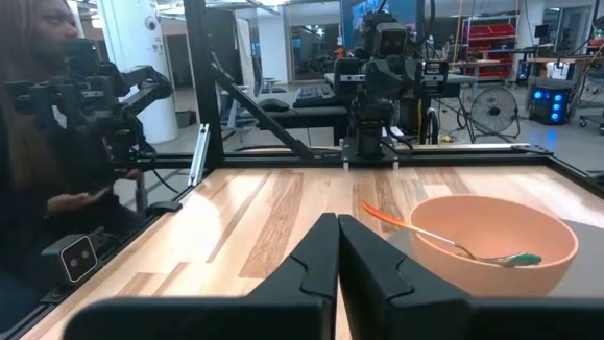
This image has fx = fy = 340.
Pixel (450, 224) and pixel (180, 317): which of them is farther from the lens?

I think pixel (450, 224).

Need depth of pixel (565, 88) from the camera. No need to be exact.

Roughly 409 cm.

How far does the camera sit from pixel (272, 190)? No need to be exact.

About 65 cm.

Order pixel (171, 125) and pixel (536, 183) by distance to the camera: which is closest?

Pixel (536, 183) is nearer.

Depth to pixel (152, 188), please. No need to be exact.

69 cm.

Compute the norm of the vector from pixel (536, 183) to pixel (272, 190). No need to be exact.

49 cm

